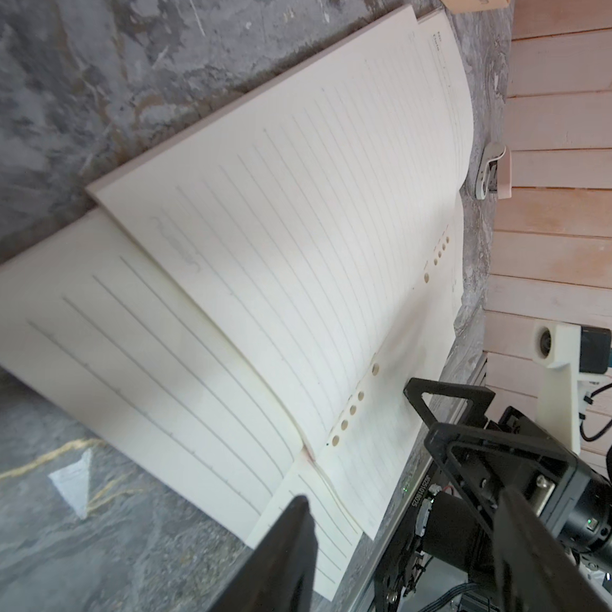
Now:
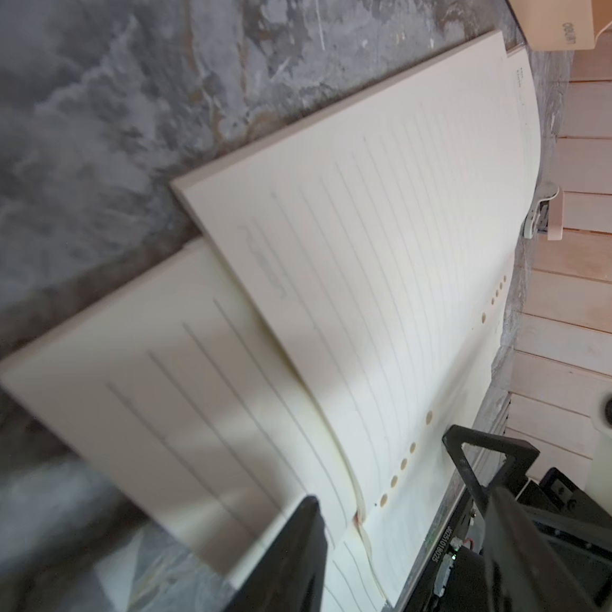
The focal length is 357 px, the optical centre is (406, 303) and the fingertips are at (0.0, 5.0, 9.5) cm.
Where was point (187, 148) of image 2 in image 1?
[78, 131]
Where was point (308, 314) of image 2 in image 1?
[224, 282]
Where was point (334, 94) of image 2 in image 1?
[222, 75]
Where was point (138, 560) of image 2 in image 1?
[91, 474]
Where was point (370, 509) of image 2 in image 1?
[320, 447]
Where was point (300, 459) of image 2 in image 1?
[233, 398]
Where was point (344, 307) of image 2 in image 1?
[260, 276]
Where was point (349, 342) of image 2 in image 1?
[267, 303]
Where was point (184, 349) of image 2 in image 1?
[97, 295]
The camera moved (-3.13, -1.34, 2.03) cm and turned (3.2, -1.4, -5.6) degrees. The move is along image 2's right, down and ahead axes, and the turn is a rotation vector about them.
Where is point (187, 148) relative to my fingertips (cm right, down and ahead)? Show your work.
Same point in image 1: (78, 131)
Lens distortion: small
With the camera's turn undone = (78, 131) rotated by (-3.2, 1.4, 5.6) degrees = (118, 129)
Parallax in x = 118 - 187 = -69 px
Pixels from centre = 118 - 406 = -288 px
Depth = (focal length × move right - pixels from centre × move ahead) / parallax = (357 × (-3.13) - (-288) × 2.03) / (-69) = (-1117.41 - (-584.64)) / (-69) = -532.77 / (-69) = 7.7 cm
Right of the camera ≈ -4.7 cm
Down from the camera ≈ -3.2 cm
Offset = (right, down, depth) - fingertips = (-4.7, -3.2, 7.7) - (0.0, 5.0, 9.5) = (-4.7, -8.2, -1.8) cm
Would closing now pinch that exact spot? no
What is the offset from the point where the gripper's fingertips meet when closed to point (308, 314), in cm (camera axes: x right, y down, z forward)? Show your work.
Same point in image 1: (224, 282)
Lens distortion: small
With the camera's turn undone = (224, 282) rotated by (-3.2, 1.4, 5.6) degrees = (237, 285)
Parallax in x = 237 - 308 = -71 px
Pixels from centre = 237 - 406 = -169 px
Depth = (focal length × move right - pixels from centre × move ahead) / parallax = (357 × (-3.13) - (-169) × 2.03) / (-71) = (-1117.41 - (-343.07)) / (-71) = -774.34 / (-71) = 10.9 cm
Right of the camera = (x - centre x) × depth / focal length = (308 - 406) × 10.9 / 357 = -3.0 cm
Down from the camera = (y - centre y) × depth / focal length = (314 - 303) × 10.9 / 357 = 0.3 cm
Offset = (right, down, depth) - fingertips = (-3.0, 0.3, 10.9) - (0.0, 5.0, 9.5) = (-3.0, -4.7, 1.4) cm
Would closing now pinch that exact spot? no
